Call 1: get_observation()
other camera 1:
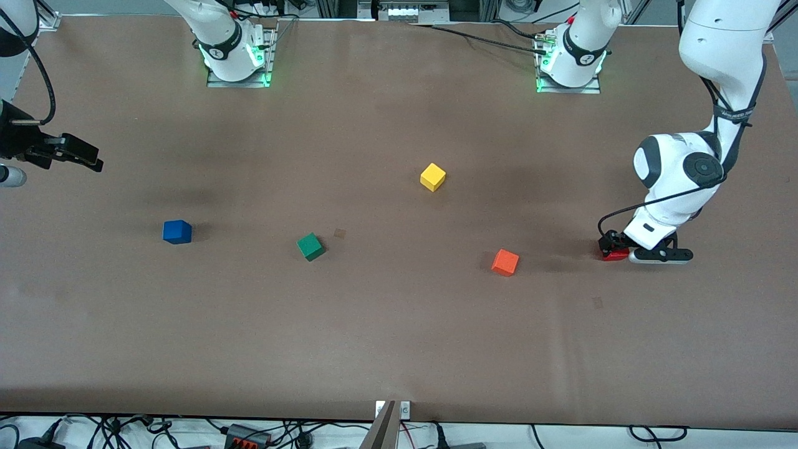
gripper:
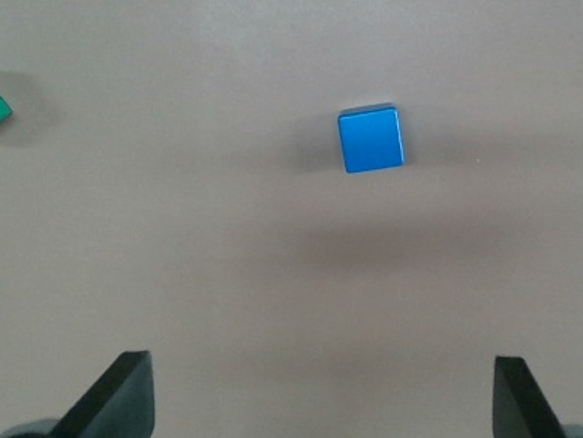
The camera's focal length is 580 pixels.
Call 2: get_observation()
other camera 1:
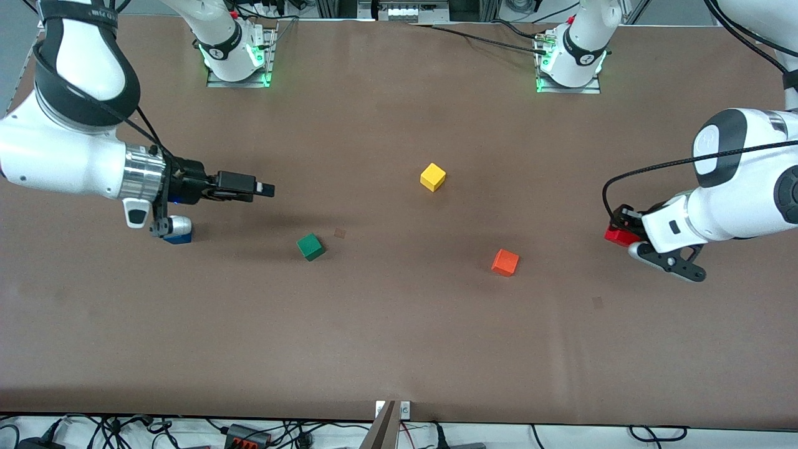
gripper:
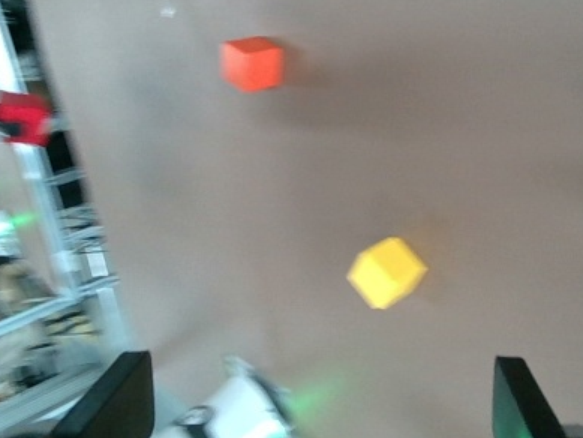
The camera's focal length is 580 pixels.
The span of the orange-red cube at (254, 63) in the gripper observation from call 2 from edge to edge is 8 cm.
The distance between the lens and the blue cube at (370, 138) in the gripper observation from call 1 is 48 cm.
